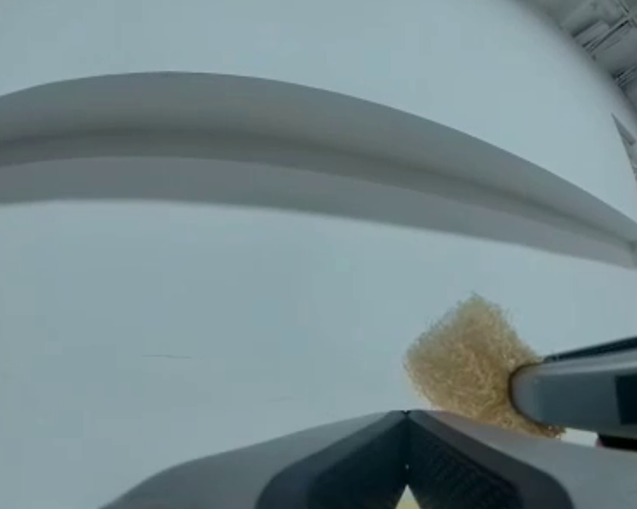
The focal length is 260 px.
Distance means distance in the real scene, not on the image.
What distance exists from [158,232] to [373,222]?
39.7cm

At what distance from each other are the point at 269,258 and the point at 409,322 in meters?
0.290

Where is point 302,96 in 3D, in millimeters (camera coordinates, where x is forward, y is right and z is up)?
(418, -38, 265)

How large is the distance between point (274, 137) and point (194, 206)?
20.1cm

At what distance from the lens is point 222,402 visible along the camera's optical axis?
0.407 metres

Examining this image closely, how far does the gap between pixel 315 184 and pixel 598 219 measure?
37.22 inches

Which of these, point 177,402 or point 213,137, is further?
point 213,137

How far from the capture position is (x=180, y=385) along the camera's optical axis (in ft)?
1.333

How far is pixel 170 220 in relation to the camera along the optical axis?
46.6 cm

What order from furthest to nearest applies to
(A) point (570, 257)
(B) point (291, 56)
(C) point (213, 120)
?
(A) point (570, 257) > (C) point (213, 120) > (B) point (291, 56)

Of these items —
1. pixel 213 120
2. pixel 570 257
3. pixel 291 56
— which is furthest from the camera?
pixel 570 257

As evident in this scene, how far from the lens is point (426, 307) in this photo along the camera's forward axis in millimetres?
487

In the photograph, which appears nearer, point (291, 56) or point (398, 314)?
point (291, 56)

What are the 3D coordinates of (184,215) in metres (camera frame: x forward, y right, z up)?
(0.471, -0.242, 0.070)

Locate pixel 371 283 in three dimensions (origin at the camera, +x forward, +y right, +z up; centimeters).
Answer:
(48.7, 9.9, -5.4)

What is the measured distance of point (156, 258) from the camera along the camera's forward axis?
449 mm

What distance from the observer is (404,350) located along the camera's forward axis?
0.461 metres

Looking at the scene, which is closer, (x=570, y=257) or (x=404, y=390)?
(x=404, y=390)

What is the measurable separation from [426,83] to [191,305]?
1.892 feet

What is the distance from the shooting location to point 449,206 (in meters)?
0.548

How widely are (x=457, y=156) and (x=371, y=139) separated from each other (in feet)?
0.635

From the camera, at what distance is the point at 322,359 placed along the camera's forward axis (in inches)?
17.44

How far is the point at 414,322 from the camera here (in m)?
0.476
